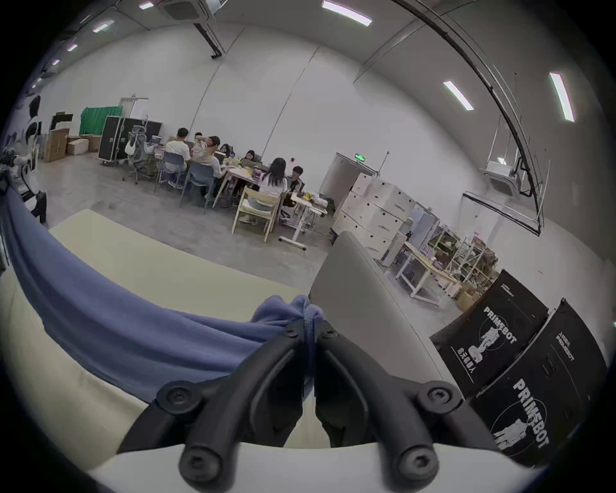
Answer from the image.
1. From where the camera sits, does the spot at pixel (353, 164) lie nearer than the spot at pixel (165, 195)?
no
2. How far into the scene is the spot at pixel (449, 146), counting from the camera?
524 cm
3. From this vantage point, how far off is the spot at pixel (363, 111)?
459 cm
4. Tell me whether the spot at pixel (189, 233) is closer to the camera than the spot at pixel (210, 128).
yes
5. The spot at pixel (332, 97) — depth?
431 cm
